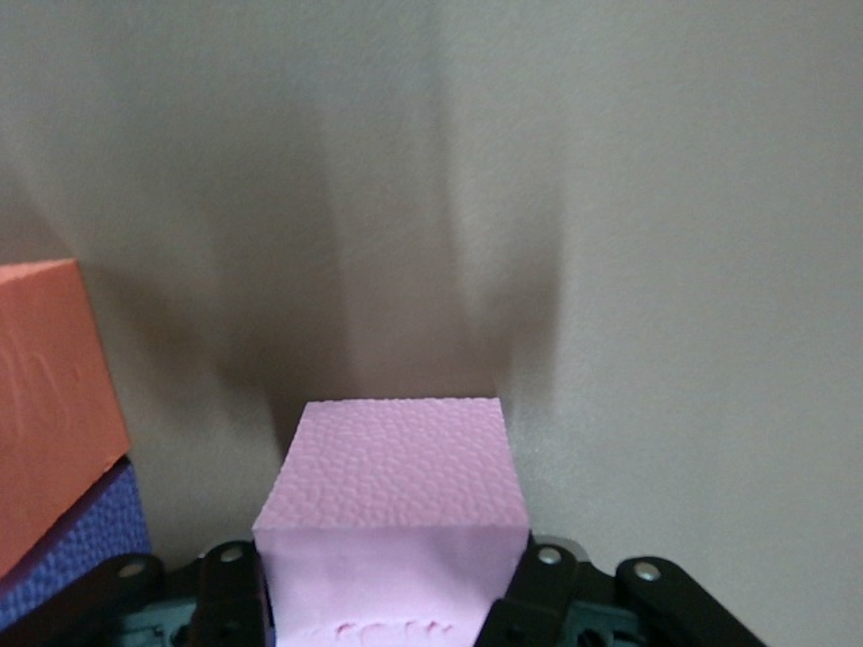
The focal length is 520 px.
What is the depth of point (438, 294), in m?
0.15
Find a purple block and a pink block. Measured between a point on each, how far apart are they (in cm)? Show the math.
Purple block: at (103, 526), depth ≈ 15.3 cm
Pink block: at (391, 526), depth ≈ 10.9 cm
Offset in the image plane ≈ 9.1 cm
Depth offset = 15.3 − 10.9 = 4.4 cm
Straight-line distance = √(offset in the image plane² + depth offset²) = √(9.1² + 4.4²) = 10.1 cm
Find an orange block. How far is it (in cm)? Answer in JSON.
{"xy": [64, 437], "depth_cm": 13.9}
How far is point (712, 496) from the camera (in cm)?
17.9
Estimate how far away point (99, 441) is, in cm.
15.3
